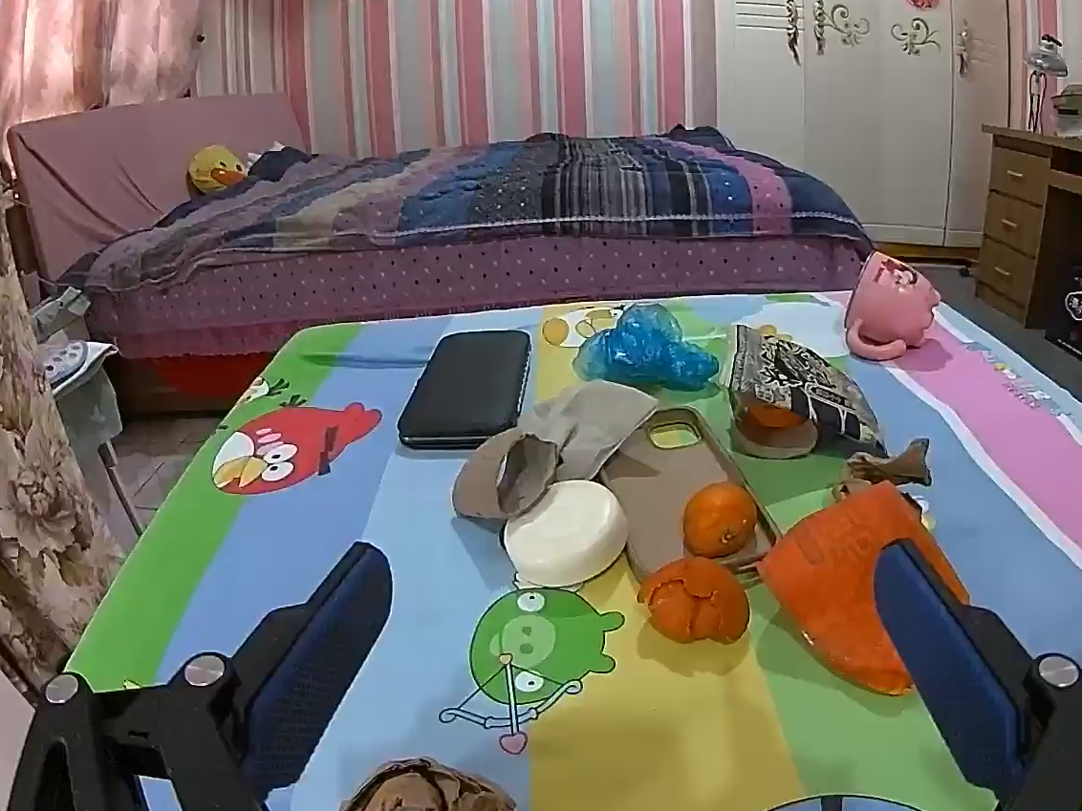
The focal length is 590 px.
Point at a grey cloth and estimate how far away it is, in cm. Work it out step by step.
Position in the image: (594, 415)
Endpoints: (453, 497), (653, 397)
Size in pixels = √((653 − 453)² + (497 − 397)²) = 224 px
True size ≈ 13.1 cm
Distance from the camera = focal length × true size / size in pixels = 590 × 13.1 / 224 = 34.5 cm
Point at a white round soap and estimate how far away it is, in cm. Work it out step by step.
Position in the image: (568, 540)
Endpoints: (512, 561), (620, 506)
Size in pixels = √((620 − 512)² + (561 − 506)²) = 121 px
True size ≈ 5.8 cm
Distance from the camera = focal length × true size / size in pixels = 590 × 5.8 / 121 = 28.3 cm
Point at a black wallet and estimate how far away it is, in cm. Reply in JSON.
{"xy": [466, 397], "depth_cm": 40.6}
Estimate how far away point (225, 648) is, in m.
0.215
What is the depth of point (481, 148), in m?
2.325
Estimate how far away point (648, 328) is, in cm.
41.7
